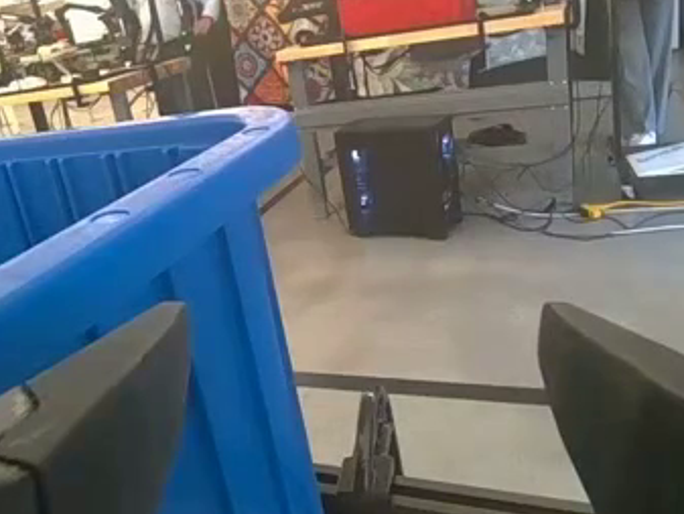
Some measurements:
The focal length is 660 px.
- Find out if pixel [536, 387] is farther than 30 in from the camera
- Yes.
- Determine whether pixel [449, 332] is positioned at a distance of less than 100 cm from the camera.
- No.
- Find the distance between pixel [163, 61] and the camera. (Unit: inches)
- 137.8 in.
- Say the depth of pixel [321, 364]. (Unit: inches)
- 81.6 in.
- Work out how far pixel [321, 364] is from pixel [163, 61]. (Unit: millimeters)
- 2204 mm.
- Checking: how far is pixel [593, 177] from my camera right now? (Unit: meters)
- 3.016 m.
